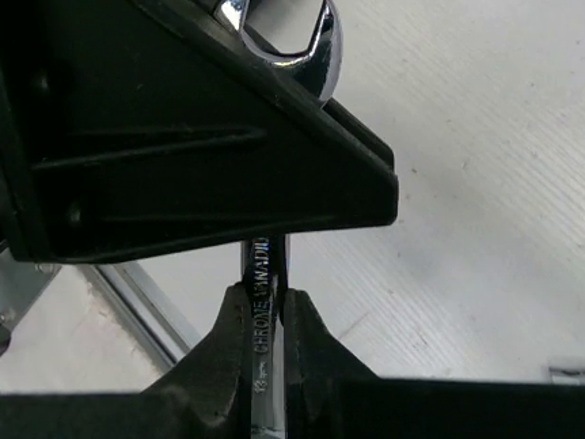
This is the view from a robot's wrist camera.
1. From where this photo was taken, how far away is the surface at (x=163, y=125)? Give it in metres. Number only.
0.116
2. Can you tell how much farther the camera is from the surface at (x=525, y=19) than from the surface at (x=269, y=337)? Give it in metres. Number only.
0.167
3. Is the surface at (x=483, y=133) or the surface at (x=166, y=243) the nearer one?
surface at (x=166, y=243)
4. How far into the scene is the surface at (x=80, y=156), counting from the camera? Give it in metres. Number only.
0.112
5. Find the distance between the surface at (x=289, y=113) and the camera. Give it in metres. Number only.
0.115
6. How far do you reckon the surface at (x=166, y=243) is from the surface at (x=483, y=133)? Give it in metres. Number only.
0.240
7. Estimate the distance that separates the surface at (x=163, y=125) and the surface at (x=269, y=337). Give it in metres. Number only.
0.058
